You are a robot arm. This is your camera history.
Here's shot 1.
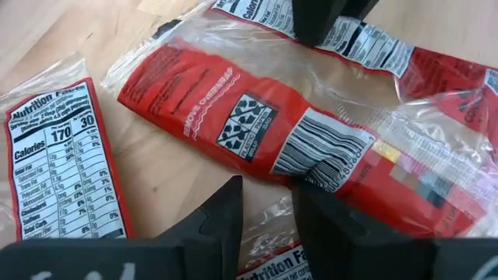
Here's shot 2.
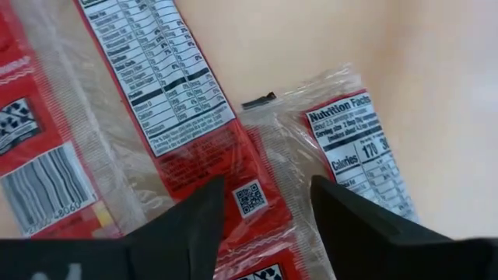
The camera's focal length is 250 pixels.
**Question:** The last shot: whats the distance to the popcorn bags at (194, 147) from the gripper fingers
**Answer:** 36 millimetres.

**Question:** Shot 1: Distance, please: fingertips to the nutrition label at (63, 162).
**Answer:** 90 millimetres.

